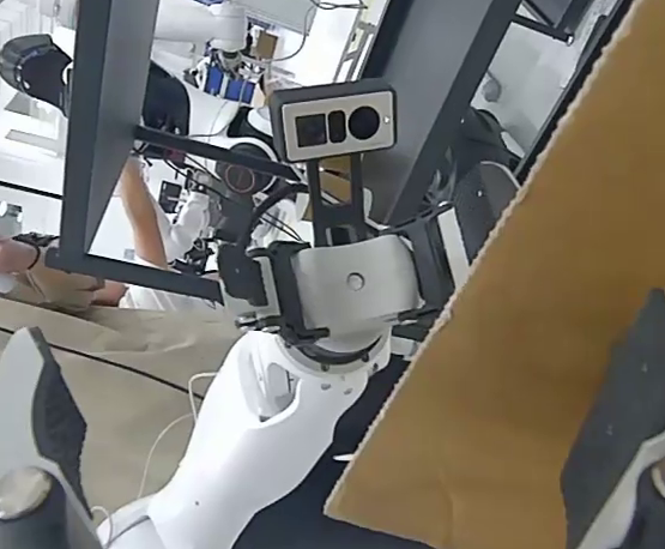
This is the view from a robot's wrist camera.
the camera and the point at 151,282 more than 40 inches apart?
=> No
how far away is the point at 557,426 from the camera in this shot
I need it in inches. Roughly is fine. Don't use digits.
=> Five inches
As seen in the photo, which lies farther from the camera: the point at 618,543 or the point at 41,270?
=> The point at 41,270
Which of these is closer to the viewer: the point at 558,344 or the point at 427,53?
=> The point at 558,344
Camera distance of the point at 16,409 in inches? Roughly is fine. Don't use digits.
=> Four inches
How far does the point at 151,282 sit from the point at 16,409 in inches? Roughly is fine. Don't use digits.
=> Twenty-two inches
